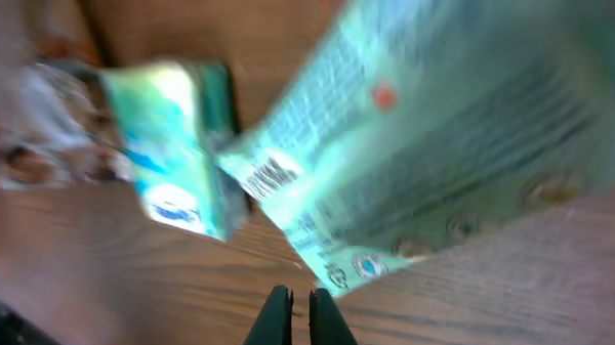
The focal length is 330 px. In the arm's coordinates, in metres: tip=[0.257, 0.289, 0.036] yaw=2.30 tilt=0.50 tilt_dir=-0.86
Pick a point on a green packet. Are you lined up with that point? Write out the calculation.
Green packet: at (167, 95)
Going straight down, the gripper lands at: (344, 260)
Offset right in the picture: about -0.077 m
Offset up in the picture: about 0.049 m
Picture right, in the arm's axes = (cos(yaw), sin(yaw)) = (cos(2.30), sin(2.30)) = (-0.666, 0.746)
Picture up, in the arm's axes = (-sin(yaw), cos(yaw)) = (-0.746, -0.666)
Move = offset right * picture right + offset up * picture up = -0.077 * (-0.666, 0.746) + 0.049 * (-0.746, -0.666) = (0.015, -0.090) m
New position = tip + move = (0.257, 0.289) + (0.015, -0.090) = (0.272, 0.199) m
Distance to move = sqrt(0.015^2 + (-0.090)^2) = 0.091 m
Lined up (within 0.02 m)? 0.091 >= 0.02, so no
